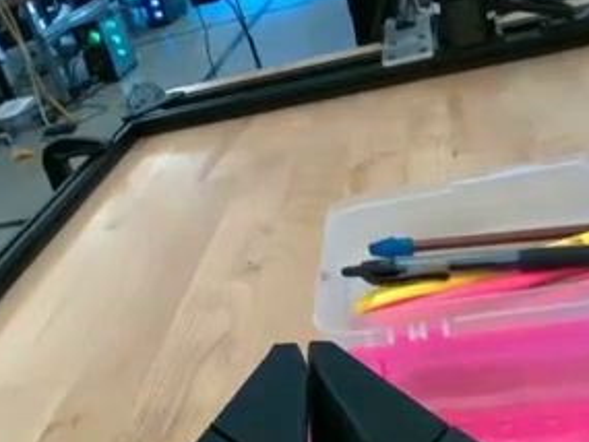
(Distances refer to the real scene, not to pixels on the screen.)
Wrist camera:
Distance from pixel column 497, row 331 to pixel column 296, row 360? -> 22 cm.
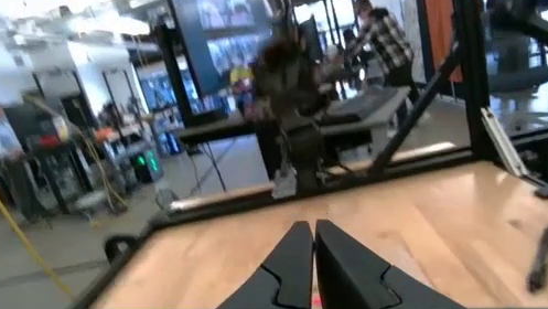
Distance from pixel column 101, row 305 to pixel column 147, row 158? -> 373 cm.
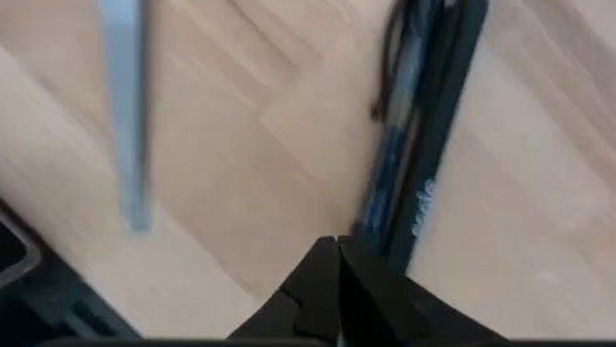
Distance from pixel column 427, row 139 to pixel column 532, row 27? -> 4 cm.
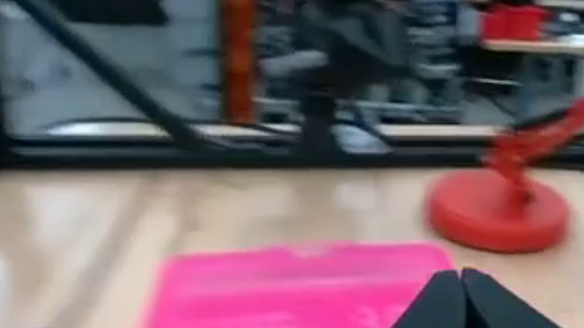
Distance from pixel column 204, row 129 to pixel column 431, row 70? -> 149 cm.
